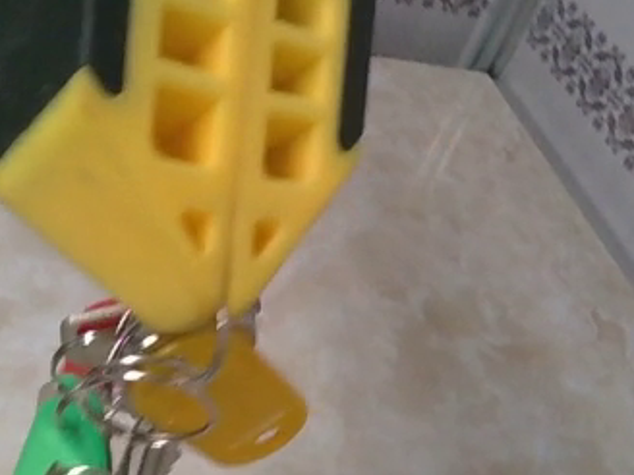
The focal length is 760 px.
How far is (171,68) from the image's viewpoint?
0.10 metres

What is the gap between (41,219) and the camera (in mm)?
115

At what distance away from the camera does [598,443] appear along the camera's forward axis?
1.624ft

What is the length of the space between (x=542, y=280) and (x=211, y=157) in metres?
0.53

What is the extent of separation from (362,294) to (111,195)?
1.412ft

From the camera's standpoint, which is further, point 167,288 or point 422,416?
point 422,416

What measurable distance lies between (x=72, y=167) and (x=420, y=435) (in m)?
0.39

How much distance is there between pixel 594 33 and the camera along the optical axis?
0.76 m

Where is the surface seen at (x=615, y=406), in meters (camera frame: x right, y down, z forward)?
(0.209, 0.119, 0.526)

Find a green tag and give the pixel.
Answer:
(58, 452)

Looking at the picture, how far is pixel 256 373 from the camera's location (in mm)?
131

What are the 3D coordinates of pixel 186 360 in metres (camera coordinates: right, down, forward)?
(-0.021, 0.020, 0.121)

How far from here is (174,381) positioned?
12.2 cm

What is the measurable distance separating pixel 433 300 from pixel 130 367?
0.44 m

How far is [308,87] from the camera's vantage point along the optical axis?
12.4 cm

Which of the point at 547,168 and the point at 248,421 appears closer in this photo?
the point at 248,421

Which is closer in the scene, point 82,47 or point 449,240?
point 82,47

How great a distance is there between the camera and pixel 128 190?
102 millimetres

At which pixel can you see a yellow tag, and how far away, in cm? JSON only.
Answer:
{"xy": [238, 406], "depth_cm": 13.5}
